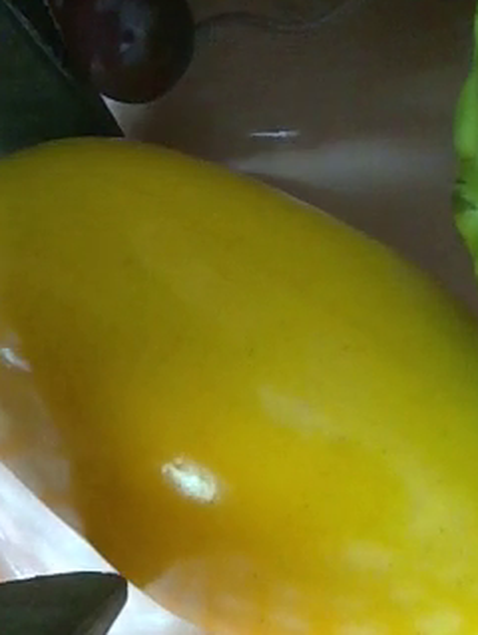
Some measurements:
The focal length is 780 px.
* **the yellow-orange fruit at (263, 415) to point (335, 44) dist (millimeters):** 69
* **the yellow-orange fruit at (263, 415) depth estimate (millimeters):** 88
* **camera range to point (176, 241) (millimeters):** 94
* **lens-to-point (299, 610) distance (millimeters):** 94
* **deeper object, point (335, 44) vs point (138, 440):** point (335, 44)
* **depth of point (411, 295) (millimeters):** 93
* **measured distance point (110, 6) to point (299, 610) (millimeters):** 81
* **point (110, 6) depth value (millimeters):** 105
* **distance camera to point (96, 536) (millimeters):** 112
